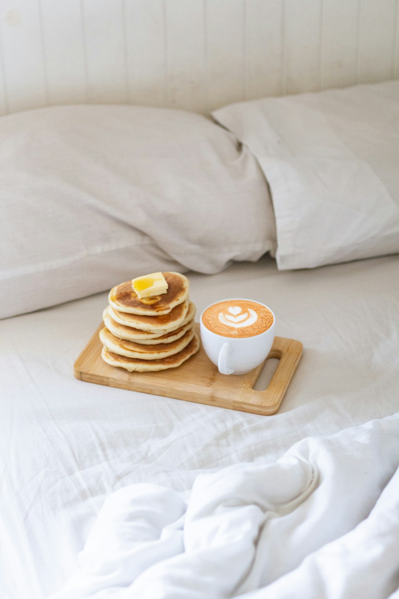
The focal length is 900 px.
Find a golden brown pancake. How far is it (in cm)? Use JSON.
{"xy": [151, 363], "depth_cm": 118.6}
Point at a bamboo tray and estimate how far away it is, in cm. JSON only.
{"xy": [198, 377], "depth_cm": 118.3}
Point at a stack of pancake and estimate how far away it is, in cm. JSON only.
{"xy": [149, 327], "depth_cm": 116.0}
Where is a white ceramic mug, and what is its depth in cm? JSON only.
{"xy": [237, 346], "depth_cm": 114.2}
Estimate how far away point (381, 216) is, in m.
1.394
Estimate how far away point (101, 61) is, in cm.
156.5
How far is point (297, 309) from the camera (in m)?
1.344
